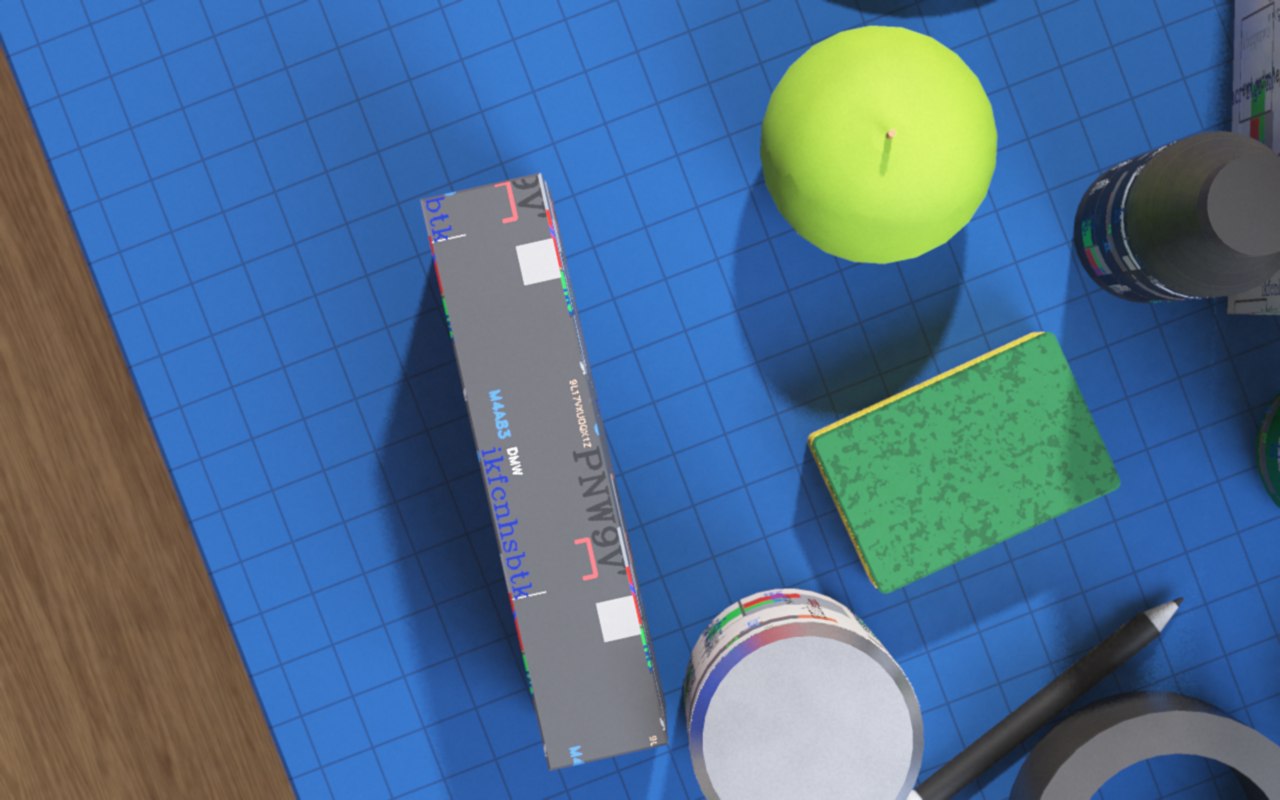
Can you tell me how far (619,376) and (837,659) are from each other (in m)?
0.157

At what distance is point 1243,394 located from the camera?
2.763 feet

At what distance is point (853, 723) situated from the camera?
0.735 meters

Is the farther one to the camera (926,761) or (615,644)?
(926,761)

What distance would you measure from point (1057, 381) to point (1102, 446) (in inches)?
1.08

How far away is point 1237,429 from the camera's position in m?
0.842

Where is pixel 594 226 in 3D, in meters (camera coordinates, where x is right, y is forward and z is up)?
(-0.016, 0.841, 0.062)

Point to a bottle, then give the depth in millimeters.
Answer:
(1184, 220), 711 millimeters

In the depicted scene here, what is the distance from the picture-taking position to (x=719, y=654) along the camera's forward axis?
75.0cm

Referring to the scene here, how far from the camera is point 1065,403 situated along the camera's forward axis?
2.663 ft

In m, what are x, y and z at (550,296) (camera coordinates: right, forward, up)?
(-0.029, 0.752, 0.033)

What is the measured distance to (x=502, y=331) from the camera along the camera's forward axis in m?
0.753

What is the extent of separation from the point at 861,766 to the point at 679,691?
12.3cm

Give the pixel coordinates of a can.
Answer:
(799, 705)

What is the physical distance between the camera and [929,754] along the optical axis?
84.5 cm

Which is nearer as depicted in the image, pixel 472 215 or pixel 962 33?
pixel 472 215

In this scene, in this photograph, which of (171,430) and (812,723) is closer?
(812,723)

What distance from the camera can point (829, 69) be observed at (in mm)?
776

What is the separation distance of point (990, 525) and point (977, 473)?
0.019m
